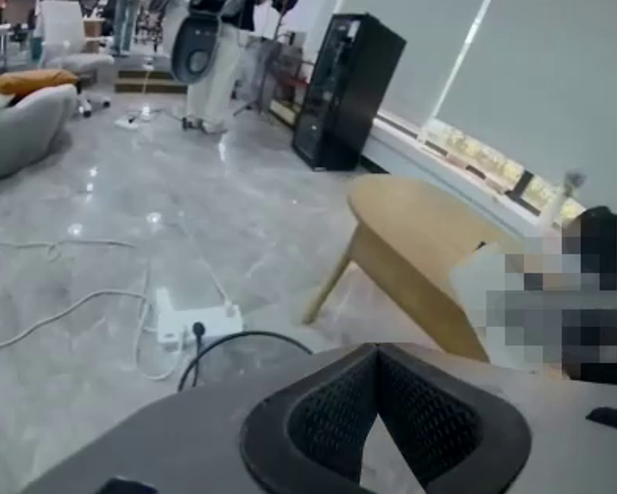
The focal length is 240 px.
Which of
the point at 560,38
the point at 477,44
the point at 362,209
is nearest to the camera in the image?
the point at 362,209

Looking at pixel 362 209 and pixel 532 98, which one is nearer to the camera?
pixel 362 209

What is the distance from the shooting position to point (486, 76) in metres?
1.067

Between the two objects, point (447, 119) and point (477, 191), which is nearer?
point (477, 191)

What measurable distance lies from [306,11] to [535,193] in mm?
3051

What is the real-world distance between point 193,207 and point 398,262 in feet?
3.073

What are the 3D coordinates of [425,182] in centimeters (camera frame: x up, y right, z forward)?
(20.6, 36.3, 67.2)

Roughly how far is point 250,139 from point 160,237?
1.225 meters

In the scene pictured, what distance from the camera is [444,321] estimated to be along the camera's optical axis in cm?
35.5

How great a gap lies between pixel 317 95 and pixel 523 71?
1387 mm

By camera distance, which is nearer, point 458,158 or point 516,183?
point 516,183

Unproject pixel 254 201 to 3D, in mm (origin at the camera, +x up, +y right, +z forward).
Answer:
(219, -266, 1176)

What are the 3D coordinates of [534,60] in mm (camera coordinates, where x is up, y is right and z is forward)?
(1169, 1316, 780)

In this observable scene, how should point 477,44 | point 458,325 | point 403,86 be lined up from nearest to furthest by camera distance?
point 458,325, point 477,44, point 403,86

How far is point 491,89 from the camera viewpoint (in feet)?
3.514

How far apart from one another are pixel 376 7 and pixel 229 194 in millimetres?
2270

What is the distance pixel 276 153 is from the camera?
1698 millimetres

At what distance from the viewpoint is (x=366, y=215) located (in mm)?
417

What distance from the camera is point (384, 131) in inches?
65.84

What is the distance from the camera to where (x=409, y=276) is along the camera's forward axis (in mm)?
393

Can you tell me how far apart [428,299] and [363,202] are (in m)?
0.220

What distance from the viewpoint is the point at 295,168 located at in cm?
159.0

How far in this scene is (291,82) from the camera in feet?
7.641
